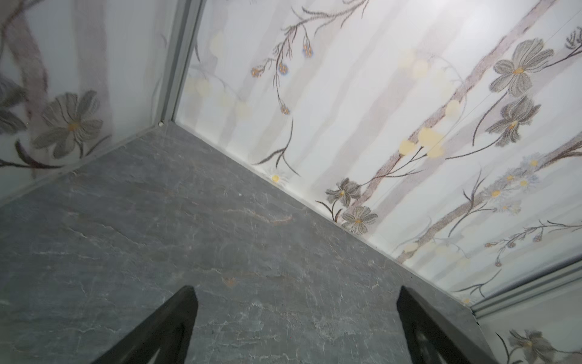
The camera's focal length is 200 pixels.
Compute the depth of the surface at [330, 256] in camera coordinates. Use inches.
19.4 in

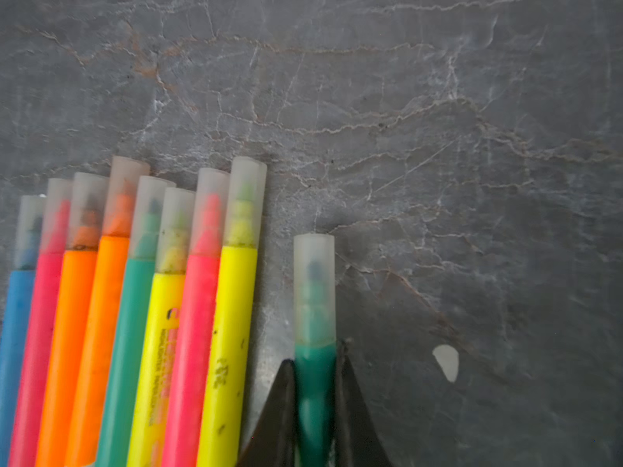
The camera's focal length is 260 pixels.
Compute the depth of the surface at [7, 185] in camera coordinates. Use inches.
6.2 in

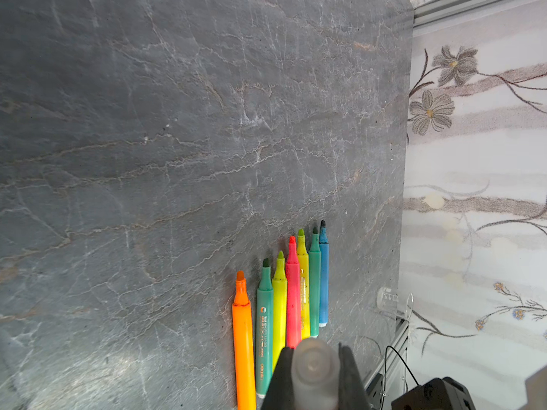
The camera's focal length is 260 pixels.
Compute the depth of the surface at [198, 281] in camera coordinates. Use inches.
7.8 in

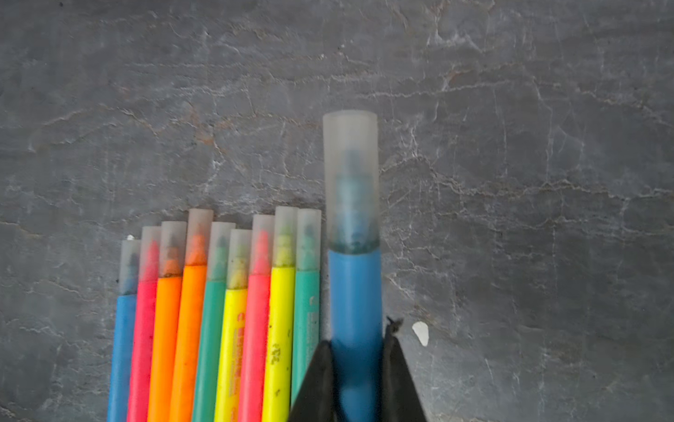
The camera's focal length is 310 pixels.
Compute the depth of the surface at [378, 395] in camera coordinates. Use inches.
3.0 in

